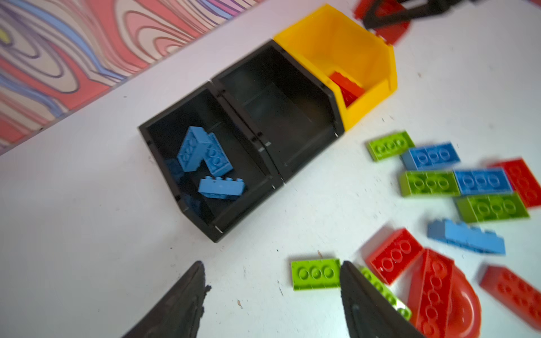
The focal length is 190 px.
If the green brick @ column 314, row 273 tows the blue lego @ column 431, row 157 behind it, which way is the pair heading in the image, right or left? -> left
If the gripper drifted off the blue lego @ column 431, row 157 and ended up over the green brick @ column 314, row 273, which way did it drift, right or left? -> left
